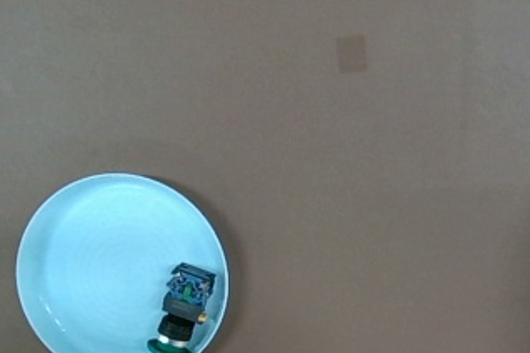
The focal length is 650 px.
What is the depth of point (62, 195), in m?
0.548
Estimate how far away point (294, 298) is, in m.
0.572
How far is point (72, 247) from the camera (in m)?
0.568
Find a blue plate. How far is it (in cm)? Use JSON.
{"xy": [107, 237], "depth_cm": 56.6}
